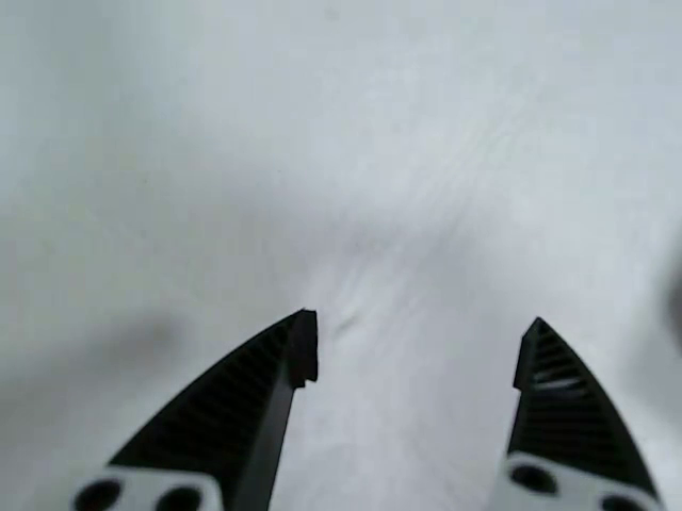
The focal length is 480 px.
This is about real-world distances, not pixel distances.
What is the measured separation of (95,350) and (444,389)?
11.6 cm

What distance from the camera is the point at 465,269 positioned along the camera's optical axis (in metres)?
0.18

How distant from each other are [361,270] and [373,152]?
0.158ft

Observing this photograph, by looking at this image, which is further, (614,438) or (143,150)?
(143,150)

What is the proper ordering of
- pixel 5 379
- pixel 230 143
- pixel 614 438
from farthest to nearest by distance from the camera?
pixel 230 143 > pixel 5 379 > pixel 614 438

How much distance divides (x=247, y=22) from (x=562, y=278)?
161 millimetres

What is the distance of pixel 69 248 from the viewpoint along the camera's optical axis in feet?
0.51

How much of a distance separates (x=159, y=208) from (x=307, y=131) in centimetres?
6.2

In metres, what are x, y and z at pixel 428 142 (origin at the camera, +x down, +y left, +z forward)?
(-0.046, -0.035, 0.195)

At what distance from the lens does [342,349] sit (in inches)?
6.51

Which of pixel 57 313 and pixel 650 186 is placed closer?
pixel 57 313

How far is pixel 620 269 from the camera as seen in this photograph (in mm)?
199

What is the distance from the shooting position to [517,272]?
188mm

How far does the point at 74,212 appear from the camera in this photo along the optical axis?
0.521ft

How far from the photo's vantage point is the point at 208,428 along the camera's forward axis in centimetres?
9.0

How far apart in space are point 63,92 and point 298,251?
0.326 feet

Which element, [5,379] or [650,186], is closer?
[5,379]

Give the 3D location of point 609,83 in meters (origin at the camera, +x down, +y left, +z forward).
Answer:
(-0.080, -0.125, 0.225)

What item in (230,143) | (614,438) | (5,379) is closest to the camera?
(614,438)

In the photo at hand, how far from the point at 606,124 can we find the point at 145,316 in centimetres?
20.9

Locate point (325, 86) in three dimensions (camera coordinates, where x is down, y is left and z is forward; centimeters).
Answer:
(-6.7, 0.7, 19.1)

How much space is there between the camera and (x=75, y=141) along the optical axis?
0.17m

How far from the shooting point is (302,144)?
18.3 cm
